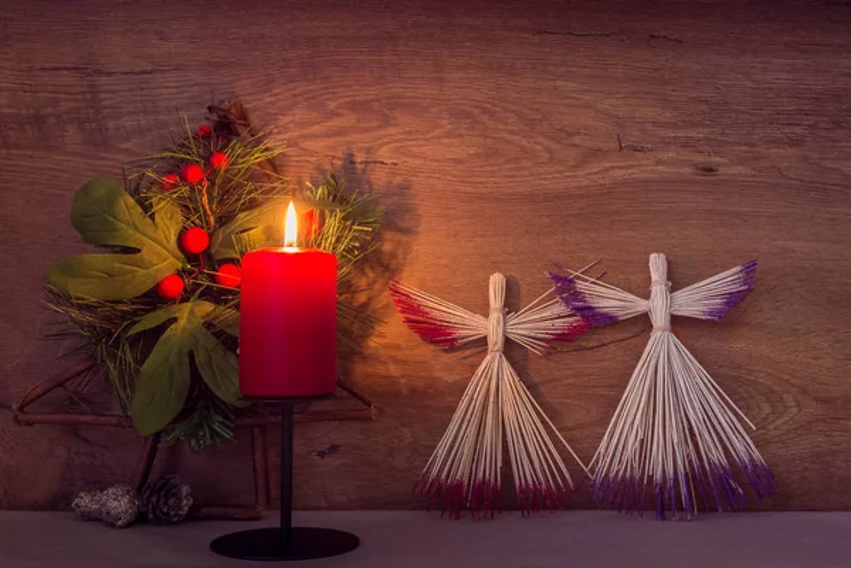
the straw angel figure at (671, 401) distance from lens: 106 centimetres
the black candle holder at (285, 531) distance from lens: 94 centimetres
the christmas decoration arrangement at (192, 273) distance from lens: 106 centimetres
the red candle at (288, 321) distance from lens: 92 centimetres
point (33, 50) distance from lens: 110 centimetres
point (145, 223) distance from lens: 104 centimetres
